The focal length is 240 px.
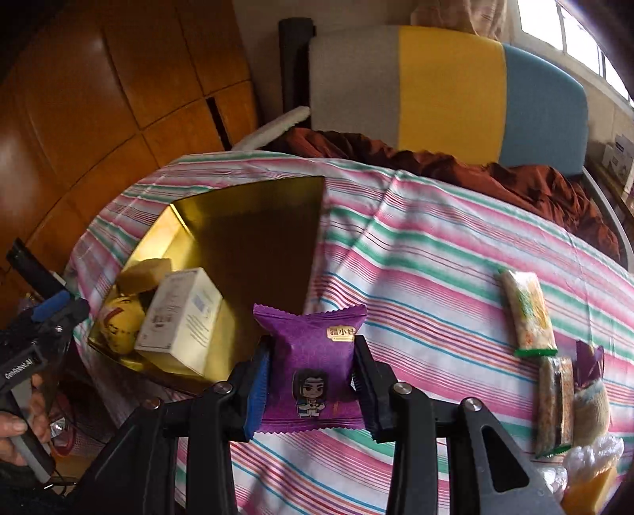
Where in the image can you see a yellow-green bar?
(527, 313)

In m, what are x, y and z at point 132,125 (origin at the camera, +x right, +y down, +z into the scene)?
(-0.708, -0.597, 0.625)

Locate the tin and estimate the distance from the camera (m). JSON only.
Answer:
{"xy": [254, 238], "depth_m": 0.326}

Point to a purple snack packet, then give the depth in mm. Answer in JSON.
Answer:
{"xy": [313, 357], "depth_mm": 102}

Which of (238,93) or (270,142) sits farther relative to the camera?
(238,93)

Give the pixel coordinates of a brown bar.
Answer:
(555, 400)

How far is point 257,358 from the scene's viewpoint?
0.323 ft

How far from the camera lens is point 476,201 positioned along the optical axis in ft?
1.00

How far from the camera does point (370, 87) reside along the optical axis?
2.183ft

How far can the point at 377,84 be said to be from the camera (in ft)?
2.12

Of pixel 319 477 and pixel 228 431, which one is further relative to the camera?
pixel 319 477

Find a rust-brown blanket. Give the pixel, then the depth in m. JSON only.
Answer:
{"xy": [476, 170], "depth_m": 0.326}

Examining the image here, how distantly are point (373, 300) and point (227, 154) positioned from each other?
1.861 feet

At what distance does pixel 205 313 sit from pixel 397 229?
250 mm

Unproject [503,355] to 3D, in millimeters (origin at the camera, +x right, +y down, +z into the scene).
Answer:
(185, 77, 172)

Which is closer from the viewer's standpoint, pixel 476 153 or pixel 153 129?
pixel 476 153

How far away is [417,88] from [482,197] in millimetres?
582

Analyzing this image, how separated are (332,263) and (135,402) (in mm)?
287

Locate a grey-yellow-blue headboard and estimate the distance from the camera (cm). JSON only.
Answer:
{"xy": [448, 91], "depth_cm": 53.2}

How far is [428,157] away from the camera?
354mm

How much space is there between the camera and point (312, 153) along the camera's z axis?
48.8 cm

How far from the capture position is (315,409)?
9.7 centimetres

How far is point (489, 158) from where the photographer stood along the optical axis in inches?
23.58
